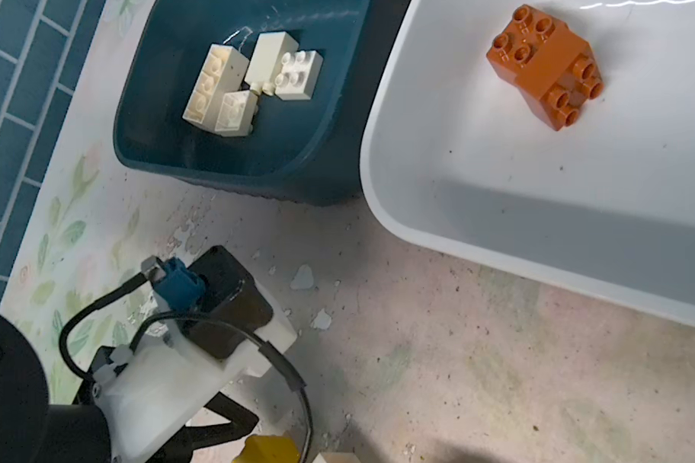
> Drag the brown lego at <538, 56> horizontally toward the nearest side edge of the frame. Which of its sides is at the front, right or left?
Right
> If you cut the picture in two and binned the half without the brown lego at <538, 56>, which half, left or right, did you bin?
Left
